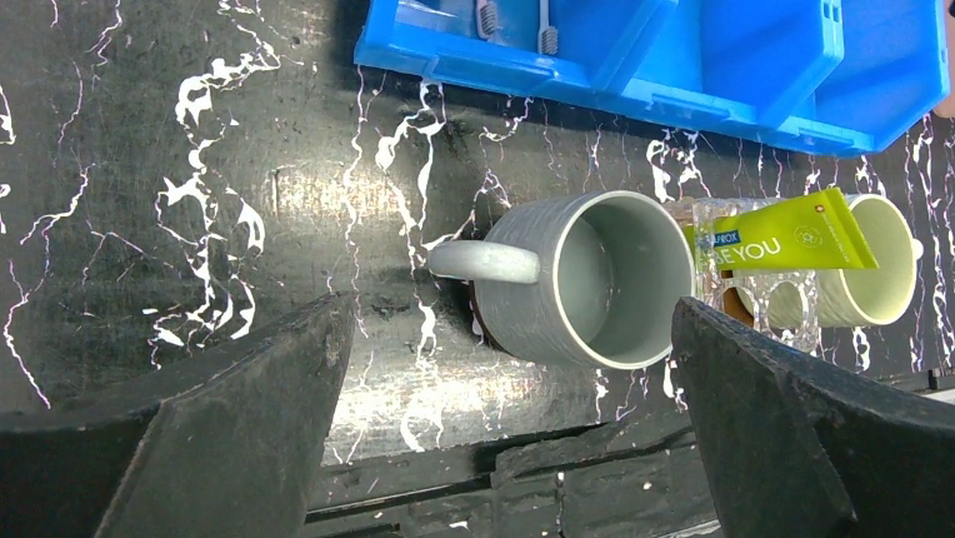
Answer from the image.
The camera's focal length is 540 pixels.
Q: the grey mug, width
Give it in cm.
A: 8.4
Q: How long is the grey mug (cm)?
A: 12.2
Q: The green tube seen at (x=799, y=234) to the grey mug seen at (x=578, y=269), how far (cm)?
A: 13.5
Q: Compute the real length of the green tube. Give it in cm.
A: 7.4
